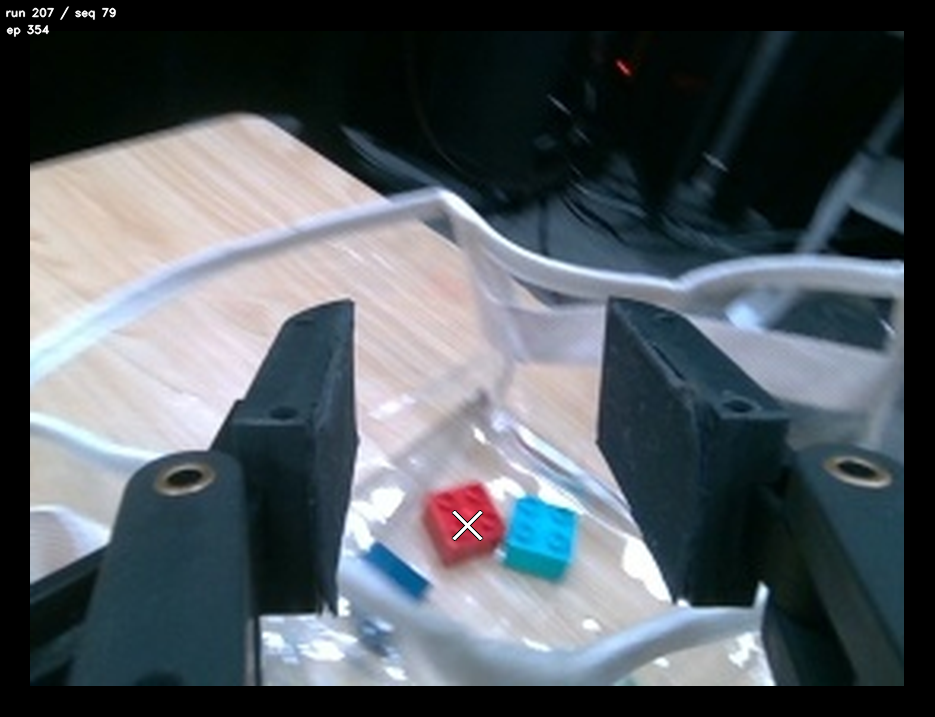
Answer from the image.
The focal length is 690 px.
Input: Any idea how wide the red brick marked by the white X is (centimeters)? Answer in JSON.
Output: {"answer_cm": 3.6}
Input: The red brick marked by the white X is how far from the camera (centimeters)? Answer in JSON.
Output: {"answer_cm": 33.3}
